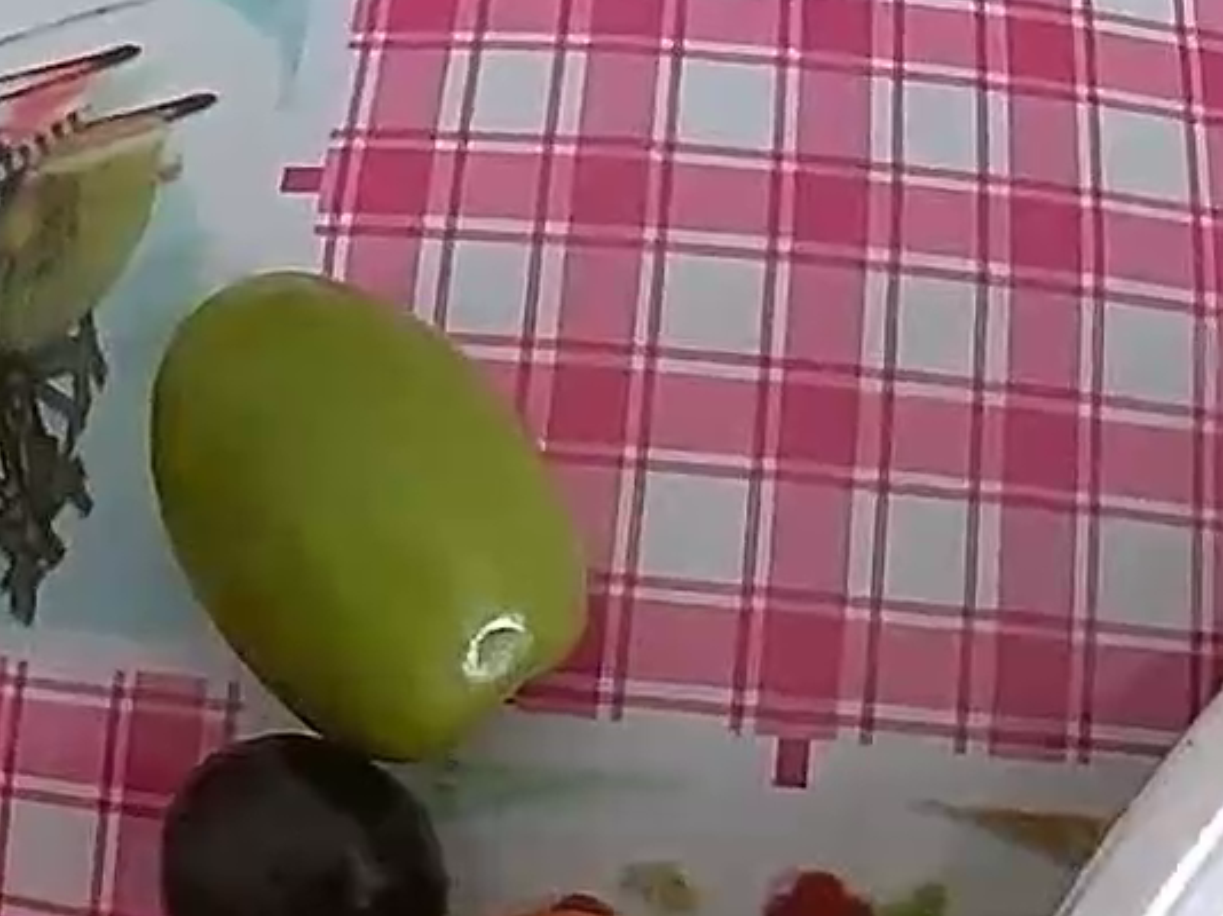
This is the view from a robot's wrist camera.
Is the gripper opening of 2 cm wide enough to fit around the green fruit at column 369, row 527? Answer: No.
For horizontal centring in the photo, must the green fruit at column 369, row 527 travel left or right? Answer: Right.
